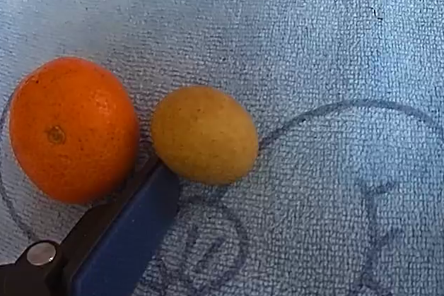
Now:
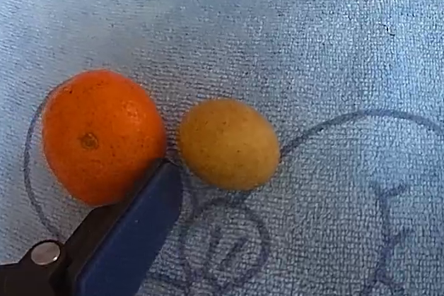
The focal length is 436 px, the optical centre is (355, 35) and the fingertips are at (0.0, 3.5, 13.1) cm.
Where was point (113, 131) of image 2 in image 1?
[81, 123]
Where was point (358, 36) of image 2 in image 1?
[344, 19]
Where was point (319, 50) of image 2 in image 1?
[301, 34]
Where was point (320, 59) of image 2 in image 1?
[303, 44]
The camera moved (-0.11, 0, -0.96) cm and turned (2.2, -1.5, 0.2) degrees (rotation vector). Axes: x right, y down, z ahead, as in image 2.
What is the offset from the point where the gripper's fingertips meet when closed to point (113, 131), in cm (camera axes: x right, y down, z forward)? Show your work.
Same point in image 1: (81, 123)
Lens distortion: too large to triangulate
Depth ≈ 10.0 cm
Right of the camera ≈ -6.3 cm
Down from the camera ≈ 2.5 cm
Offset = (right, down, depth) - fingertips = (-6.3, 2.5, 10.0) - (0.0, 3.5, 13.1) = (-6.3, -1.0, -3.1) cm
Between the fingers? no
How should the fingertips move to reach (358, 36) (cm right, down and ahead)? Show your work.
Same point in image 1: (344, 19)
Lens distortion: small
Without the rotation = (344, 19) rotated by (-2.2, 1.5, -0.2) degrees = (355, 36)
Shift in x = 355 - 358 = -3 px, too small to triangulate
Depth ≈ 14.6 cm
Right of the camera = (x - centre x) · depth / focal length = (358 - 355) · 14.6 / 436 = 0.1 cm
Down from the camera = (y - centre y) · depth / focal length = (36 - 35) · 14.6 / 436 = 0.0 cm
Offset = (right, down, depth) - fingertips = (0.1, 0.0, 14.6) - (0.0, 3.5, 13.1) = (0.1, -3.5, 1.5) cm
Between the fingers? no
